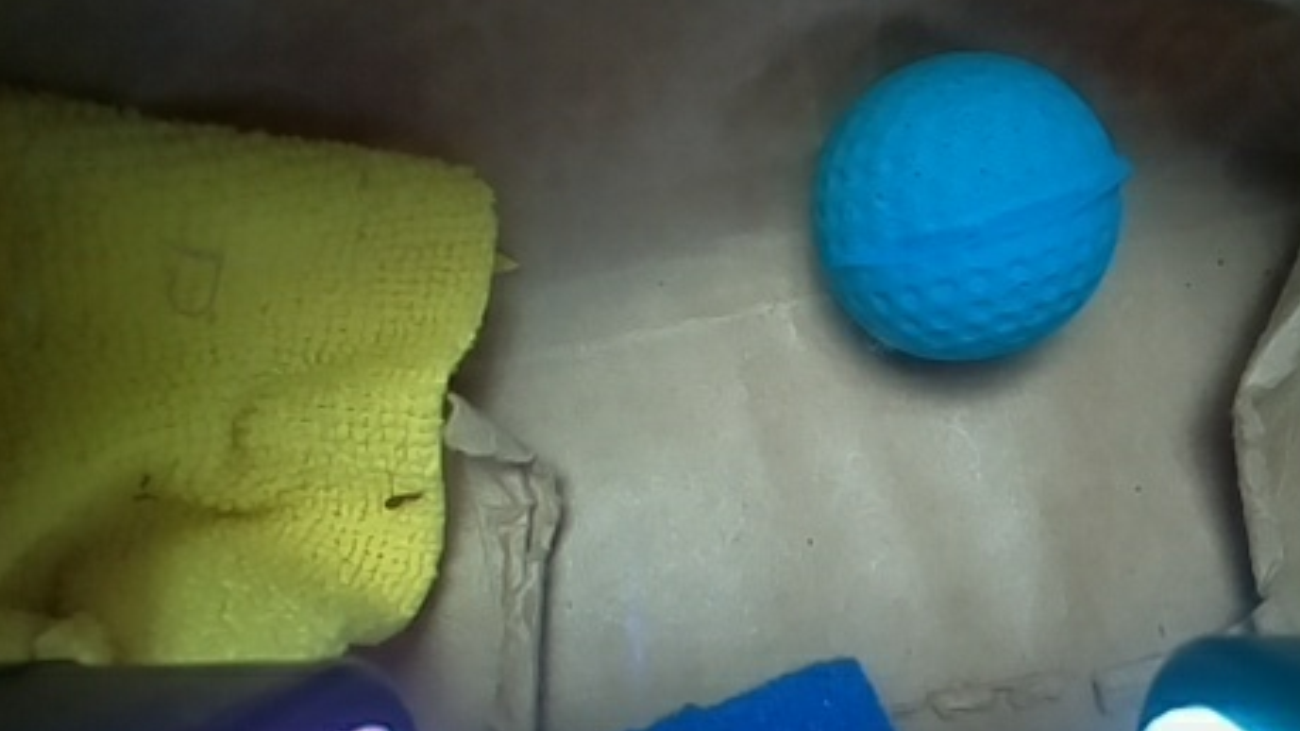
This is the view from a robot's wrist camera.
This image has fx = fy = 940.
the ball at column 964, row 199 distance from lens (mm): 108
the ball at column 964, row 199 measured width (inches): 1.5
